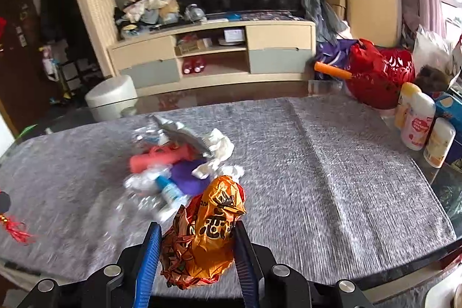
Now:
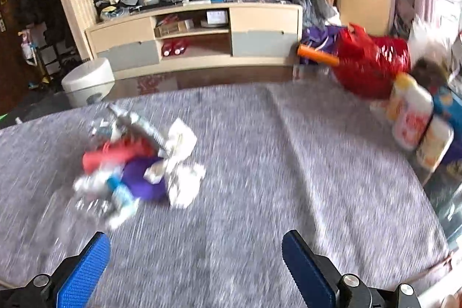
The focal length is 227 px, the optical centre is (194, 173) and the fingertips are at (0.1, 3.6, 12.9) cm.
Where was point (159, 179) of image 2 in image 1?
[205, 176]
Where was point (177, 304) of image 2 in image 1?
[226, 282]
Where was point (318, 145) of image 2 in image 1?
[336, 150]
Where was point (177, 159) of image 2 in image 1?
[221, 160]
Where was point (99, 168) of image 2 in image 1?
[147, 169]
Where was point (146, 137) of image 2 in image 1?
[191, 142]
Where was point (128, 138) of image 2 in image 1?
[173, 144]
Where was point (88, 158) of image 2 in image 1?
[136, 161]
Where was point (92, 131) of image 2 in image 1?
[138, 138]
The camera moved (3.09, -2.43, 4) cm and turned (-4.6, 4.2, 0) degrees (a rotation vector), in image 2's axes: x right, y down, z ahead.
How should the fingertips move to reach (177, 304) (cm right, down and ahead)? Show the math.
In image 1: (226, 282)
Lens distortion: too large to triangulate
Depth by eye ≈ 17.8 cm
Right of the camera ≈ -1.5 cm
Down from the camera ≈ 11.7 cm
From the fingertips = (right, down, depth) - fingertips = (-1.5, 11.7, 17.8) - (0.1, 3.6, 12.9) = (-1.6, 8.1, 4.9) cm
If I closed now, would that point be between the fingertips? no
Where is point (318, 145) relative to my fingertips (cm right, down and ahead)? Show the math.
In image 1: (336, 150)
Lens distortion: too large to triangulate
Depth by eye ≈ 28.7 cm
Right of the camera ≈ 17.7 cm
Down from the camera ≈ -3.9 cm
From the fingertips = (right, down, depth) - fingertips = (17.7, -3.9, 28.7) - (0.1, 3.6, 12.9) = (17.6, -7.5, 15.8) cm
If I closed now, would that point be between the fingertips? no
